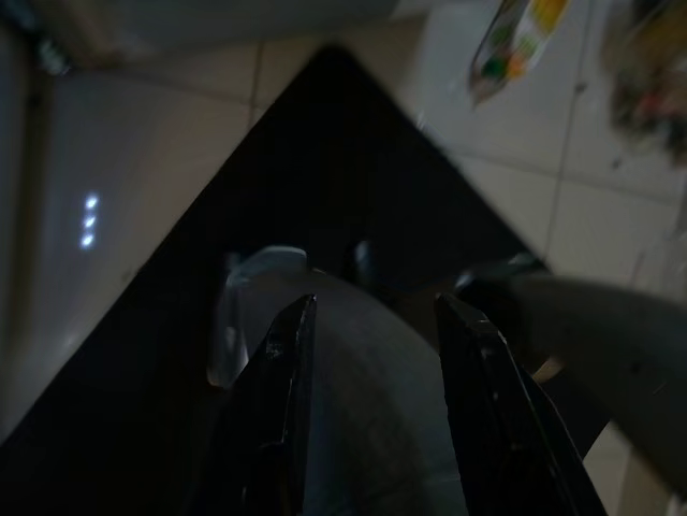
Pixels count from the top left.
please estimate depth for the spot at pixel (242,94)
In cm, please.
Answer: Roughly 58.7 cm.
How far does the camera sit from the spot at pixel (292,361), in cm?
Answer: Looks like 8.2 cm.
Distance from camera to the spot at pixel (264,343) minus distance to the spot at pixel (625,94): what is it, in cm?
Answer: Roughly -74.0 cm.
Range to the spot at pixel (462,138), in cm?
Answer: Around 72.6 cm.
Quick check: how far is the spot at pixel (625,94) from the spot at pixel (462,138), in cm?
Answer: About 37.9 cm, straight-line.
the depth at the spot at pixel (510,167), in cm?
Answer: The depth is 77.5 cm.
